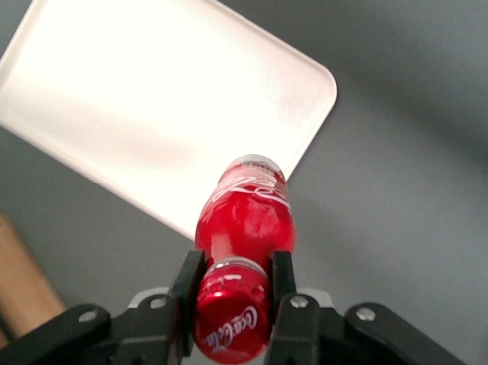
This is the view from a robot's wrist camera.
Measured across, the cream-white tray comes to 27.3 cm.
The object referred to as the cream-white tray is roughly 38.7 cm long.
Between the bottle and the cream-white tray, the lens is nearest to the bottle.
